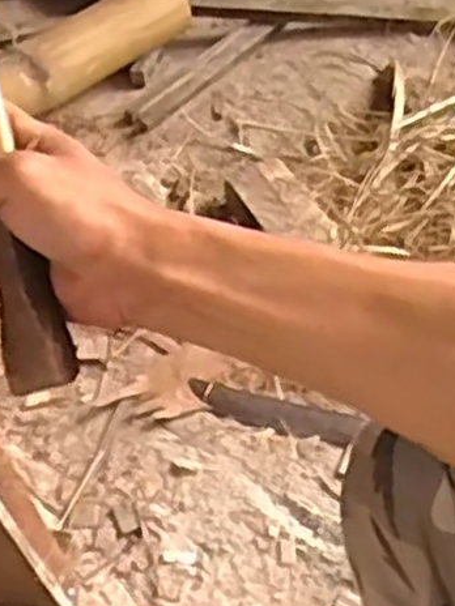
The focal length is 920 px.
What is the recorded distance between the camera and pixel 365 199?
1.105 metres

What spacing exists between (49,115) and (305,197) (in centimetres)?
38.0

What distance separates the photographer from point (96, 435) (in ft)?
3.206

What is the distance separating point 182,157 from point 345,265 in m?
0.835

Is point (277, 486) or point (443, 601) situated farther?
point (277, 486)

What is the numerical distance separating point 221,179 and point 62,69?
246mm

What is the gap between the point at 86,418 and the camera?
3.248 ft

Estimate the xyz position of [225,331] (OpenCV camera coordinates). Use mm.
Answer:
(-1, 11, 396)

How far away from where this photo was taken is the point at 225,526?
0.906 metres

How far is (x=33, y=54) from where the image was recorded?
1.174 metres

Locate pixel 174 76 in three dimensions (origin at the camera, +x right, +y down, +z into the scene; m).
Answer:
(-0.074, -0.319, 1.277)

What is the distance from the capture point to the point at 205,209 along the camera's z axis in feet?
3.785

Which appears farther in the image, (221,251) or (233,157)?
(233,157)

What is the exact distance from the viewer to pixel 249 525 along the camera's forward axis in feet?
2.967

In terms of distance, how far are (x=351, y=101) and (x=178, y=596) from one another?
2.247ft

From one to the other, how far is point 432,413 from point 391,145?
0.818m

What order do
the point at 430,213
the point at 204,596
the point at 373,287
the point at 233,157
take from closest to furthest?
the point at 373,287
the point at 204,596
the point at 430,213
the point at 233,157

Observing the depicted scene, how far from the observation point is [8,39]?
1.354 m

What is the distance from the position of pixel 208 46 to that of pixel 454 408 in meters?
1.081

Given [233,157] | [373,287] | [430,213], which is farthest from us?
[233,157]

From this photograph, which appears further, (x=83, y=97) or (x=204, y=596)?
(x=83, y=97)

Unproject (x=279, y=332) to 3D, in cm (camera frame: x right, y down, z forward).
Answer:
(2.2, 1.2, 38.5)

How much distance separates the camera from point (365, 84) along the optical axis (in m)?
1.255
